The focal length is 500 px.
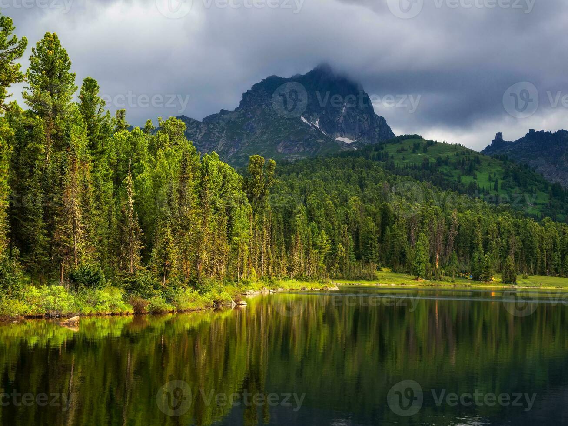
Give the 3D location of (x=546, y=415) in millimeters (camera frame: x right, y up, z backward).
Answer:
(14789, -11423, -28125)

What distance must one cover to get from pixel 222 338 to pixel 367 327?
22.2 metres

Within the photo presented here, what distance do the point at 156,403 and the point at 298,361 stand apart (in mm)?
15896

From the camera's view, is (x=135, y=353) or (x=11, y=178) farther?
(x=11, y=178)

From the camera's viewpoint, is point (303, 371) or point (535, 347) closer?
point (303, 371)

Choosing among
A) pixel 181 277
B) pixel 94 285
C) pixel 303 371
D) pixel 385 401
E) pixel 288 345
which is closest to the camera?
pixel 385 401

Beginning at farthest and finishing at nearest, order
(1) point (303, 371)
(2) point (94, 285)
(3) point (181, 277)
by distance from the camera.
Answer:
(3) point (181, 277), (2) point (94, 285), (1) point (303, 371)

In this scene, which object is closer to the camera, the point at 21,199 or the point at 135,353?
the point at 135,353

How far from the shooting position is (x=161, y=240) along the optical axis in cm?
7431

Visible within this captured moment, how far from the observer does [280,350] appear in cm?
4541

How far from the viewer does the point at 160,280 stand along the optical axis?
246ft

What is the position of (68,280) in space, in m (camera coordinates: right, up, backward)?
(-26.91, -8.40, -62.44)

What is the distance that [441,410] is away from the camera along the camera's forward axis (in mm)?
28312

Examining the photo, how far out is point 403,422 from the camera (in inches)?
1006

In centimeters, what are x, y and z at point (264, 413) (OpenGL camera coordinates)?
(-101, -1056, -2634)

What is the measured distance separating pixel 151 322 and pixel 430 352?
3119 centimetres

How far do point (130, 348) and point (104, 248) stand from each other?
4050 centimetres

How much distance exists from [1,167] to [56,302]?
54.1ft

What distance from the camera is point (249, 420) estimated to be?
2488 centimetres

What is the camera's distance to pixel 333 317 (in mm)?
74750

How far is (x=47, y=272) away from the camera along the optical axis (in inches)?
2699

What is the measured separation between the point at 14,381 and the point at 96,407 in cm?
700

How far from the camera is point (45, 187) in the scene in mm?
67000
